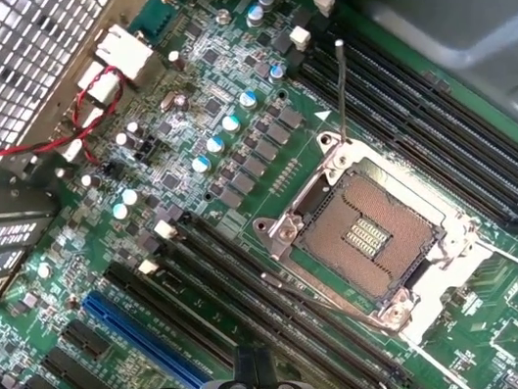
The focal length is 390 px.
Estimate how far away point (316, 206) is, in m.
0.204
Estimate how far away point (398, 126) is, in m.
0.198
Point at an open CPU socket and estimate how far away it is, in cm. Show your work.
Position in the image: (364, 230)
Endpoints: (341, 278), (416, 178)
Span in pixels = sqrt((416 - 341)**2 + (278 - 178)**2) = 125 px
Physical span ~ 6.5 cm
Depth = focal length * physical span / span in pixels = 390 * 6.5 / 125 = 20.3 cm
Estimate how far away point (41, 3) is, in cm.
14.0
